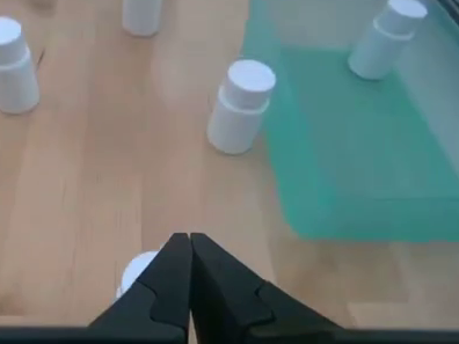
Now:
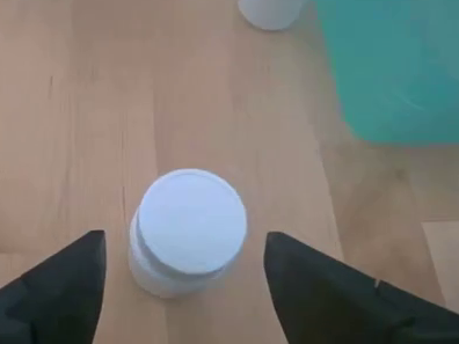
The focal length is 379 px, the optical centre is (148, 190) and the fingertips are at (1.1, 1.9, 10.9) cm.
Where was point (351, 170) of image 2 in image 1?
[293, 259]
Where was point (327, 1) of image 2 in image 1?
[273, 134]
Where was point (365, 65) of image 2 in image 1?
[297, 181]
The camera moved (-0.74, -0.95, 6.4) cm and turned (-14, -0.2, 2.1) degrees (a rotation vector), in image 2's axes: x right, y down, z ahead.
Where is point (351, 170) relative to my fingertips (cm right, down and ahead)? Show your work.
In image 1: (293, 259)
Lens distortion: small
With the camera's turn undone = (293, 259) rotated by (14, 0.2, -2.1) degrees = (293, 160)
Shift in x = 293 − 351 = -58 px
Pixels from centre = 293 − 148 = 145 px
Depth = (focal length × move right − pixels from centre × move ahead) ÷ shift = (379 × (-0.74) − 145 × 6.4) ÷ (-58) = (-280.46 − 928) ÷ (-58) = -1208.46 ÷ (-58) = 20.8 cm
Right of the camera = (x − centre x) × depth ÷ focal length = (351 − 148) × 20.8 ÷ 379 = 11.1 cm
Down from the camera = (y − centre y) × depth ÷ focal length = (170 − 190) × 20.8 ÷ 379 = -1.1 cm
Offset = (right, down, depth) − fingertips = (11.1, -1.1, 20.8) − (1.1, 1.9, 10.9) = (10.0, -3.0, 9.9) cm
If I closed now, would that point be between the fingertips? no
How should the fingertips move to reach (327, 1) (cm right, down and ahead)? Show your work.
In image 1: (273, 134)
Lens distortion: small
With the camera's turn undone = (273, 134) rotated by (14, 0.2, -2.1) degrees = (279, 29)
Shift in x = 279 − 327 = -48 px
Pixels from centre = 279 − 148 = 131 px
Depth = (focal length × move right − pixels from centre × move ahead) ÷ shift = (379 × (-0.74) − 131 × 6.4) ÷ (-48) = (-280.46 − 838.4) ÷ (-48) = -1118.86 ÷ (-48) = 23.3 cm
Right of the camera = (x − centre x) × depth ÷ focal length = (327 − 148) × 23.3 ÷ 379 = 11.0 cm
Down from the camera = (y − centre y) × depth ÷ focal length = (1 − 190) × 23.3 ÷ 379 = -11.6 cm
Offset = (right, down, depth) − fingertips = (11.0, -11.6, 23.3) − (1.1, 1.9, 10.9) = (9.9, -13.5, 12.4) cm
If I closed now, would that point be between the fingertips? no
